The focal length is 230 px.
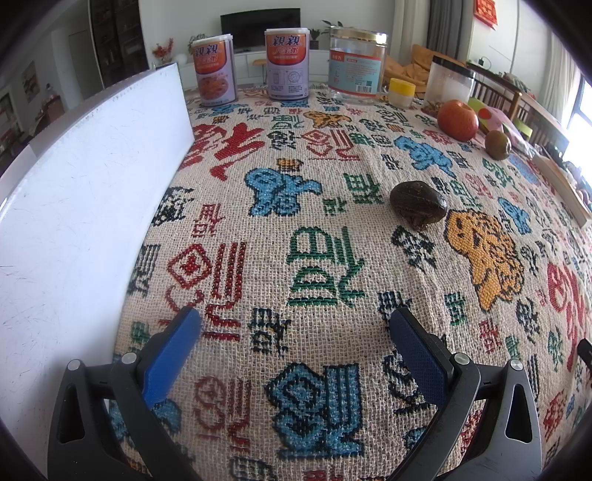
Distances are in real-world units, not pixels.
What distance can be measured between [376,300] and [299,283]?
0.045 metres

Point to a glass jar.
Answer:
[357, 65]

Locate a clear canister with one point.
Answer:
(449, 87)

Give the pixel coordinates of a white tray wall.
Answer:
[73, 207]

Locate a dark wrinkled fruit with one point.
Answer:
(418, 204)

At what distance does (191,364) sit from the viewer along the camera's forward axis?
97mm

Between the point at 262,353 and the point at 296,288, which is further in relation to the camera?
the point at 296,288

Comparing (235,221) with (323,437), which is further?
(235,221)

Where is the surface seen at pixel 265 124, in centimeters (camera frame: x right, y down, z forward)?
(-3.3, -14.5, 24.6)

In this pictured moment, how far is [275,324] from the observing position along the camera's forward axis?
11.1 centimetres

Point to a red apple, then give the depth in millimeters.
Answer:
(457, 120), 228 millimeters

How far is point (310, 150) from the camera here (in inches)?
8.10

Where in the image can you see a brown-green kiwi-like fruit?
[497,145]

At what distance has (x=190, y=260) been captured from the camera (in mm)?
134

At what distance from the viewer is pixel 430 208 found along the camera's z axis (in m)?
0.130

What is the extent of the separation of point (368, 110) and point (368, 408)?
348 mm

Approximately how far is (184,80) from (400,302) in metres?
2.977

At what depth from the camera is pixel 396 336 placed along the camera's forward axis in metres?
0.099

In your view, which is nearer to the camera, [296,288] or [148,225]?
[296,288]

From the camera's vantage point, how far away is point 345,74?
0.264 metres

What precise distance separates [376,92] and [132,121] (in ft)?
1.101

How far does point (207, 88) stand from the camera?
0.275m

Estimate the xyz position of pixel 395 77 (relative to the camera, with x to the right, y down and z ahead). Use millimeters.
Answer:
(785, -1289, 1279)
